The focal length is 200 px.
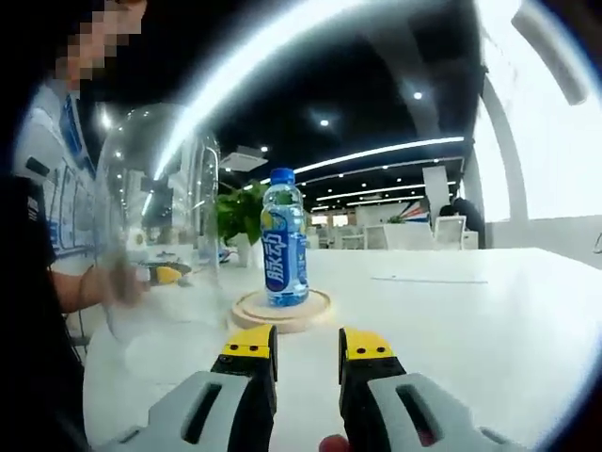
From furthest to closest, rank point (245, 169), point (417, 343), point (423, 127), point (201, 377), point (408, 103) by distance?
point (245, 169) → point (423, 127) → point (408, 103) → point (417, 343) → point (201, 377)

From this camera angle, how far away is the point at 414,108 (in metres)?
2.40

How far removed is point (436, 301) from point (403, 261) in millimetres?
429

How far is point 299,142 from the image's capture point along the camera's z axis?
11.865 ft

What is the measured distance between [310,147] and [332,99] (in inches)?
56.08

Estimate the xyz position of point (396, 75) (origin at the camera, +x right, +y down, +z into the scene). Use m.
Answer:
(1.138, -2.040, 1.811)

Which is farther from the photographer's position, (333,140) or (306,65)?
(333,140)

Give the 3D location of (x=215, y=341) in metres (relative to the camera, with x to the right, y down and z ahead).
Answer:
(-0.108, 0.126, 0.187)

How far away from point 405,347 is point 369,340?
0.395 feet

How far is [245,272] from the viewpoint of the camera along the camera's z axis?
606 millimetres

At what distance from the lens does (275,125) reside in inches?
119.56

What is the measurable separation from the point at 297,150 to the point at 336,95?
1696 mm

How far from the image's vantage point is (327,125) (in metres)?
3.08

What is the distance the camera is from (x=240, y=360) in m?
0.07

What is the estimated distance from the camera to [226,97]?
2.18m

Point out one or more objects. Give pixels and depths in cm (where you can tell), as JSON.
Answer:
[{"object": "dome", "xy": [155, 221]}, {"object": "potted plant", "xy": [241, 218], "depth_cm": 62.2}, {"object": "white table", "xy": [451, 311], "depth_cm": 21.3}, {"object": "bottle", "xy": [284, 247], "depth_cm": 27.7}]

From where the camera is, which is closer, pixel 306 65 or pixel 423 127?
pixel 306 65

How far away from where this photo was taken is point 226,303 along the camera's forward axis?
12.62 inches
